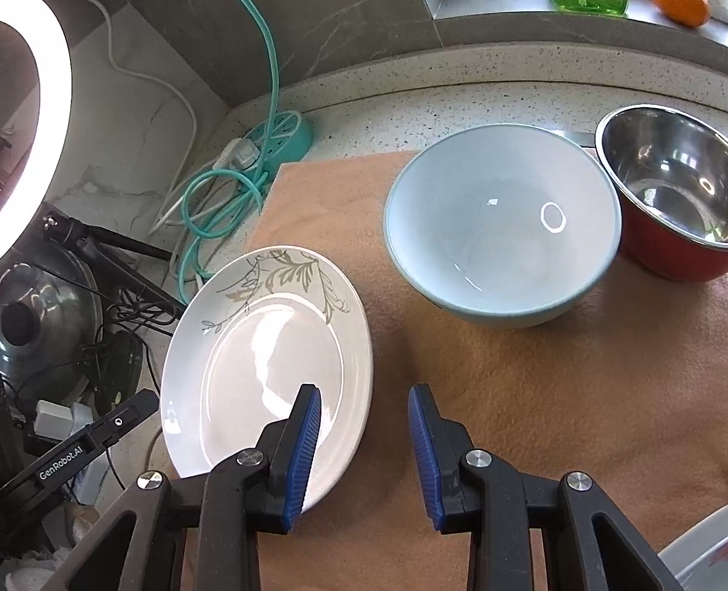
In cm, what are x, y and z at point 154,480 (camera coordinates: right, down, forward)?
(-5.1, 4.4, 6.2)

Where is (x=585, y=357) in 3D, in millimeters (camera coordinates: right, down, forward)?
(112, 30, 143)

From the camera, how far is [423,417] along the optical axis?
9.4 cm

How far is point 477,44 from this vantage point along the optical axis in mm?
280

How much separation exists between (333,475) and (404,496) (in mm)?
41

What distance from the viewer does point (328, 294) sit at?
0.689 ft

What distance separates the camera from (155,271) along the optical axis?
397mm

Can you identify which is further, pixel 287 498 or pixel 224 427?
pixel 224 427

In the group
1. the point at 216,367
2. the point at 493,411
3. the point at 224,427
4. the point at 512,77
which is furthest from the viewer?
the point at 512,77

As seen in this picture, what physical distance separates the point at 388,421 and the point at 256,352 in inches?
4.30

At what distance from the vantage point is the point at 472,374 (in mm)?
166

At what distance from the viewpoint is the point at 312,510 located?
16.9cm

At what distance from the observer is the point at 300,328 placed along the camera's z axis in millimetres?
221

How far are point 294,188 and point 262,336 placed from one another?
140 millimetres

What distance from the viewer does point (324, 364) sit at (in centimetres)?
20.2

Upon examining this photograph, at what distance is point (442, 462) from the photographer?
75 mm

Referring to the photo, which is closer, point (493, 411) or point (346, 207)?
point (493, 411)

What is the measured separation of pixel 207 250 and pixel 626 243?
0.414 metres

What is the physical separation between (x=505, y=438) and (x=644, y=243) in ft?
0.388

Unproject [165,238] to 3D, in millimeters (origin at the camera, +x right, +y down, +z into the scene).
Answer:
(-265, -78, 395)

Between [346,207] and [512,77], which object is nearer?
[346,207]

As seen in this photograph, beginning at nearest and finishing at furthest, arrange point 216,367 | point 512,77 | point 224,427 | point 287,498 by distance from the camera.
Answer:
point 287,498, point 224,427, point 216,367, point 512,77

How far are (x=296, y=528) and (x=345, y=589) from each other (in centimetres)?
4.9
